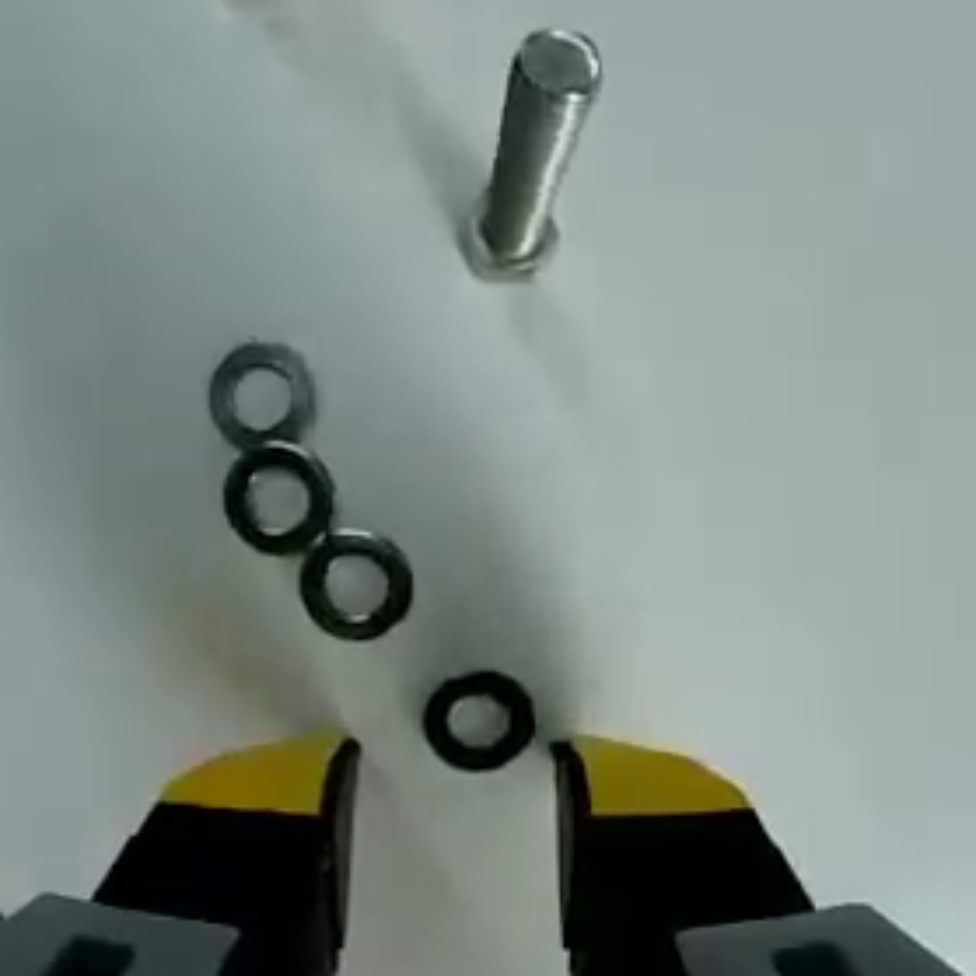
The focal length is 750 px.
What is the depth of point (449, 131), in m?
0.129
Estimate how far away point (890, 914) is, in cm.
11.7
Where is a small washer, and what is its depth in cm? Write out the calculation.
Location: (348, 540)
Opposite edges: (302, 584), (411, 584)
Size in pixels = 411 - 302 = 109 px
True size ≈ 1.8 cm
Distance from the camera = focal length × true size / size in pixels = 750 × 1.8 / 109 = 12.4 cm
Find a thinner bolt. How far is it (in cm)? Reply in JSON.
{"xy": [557, 64], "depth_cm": 6.9}
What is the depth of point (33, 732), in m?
0.122
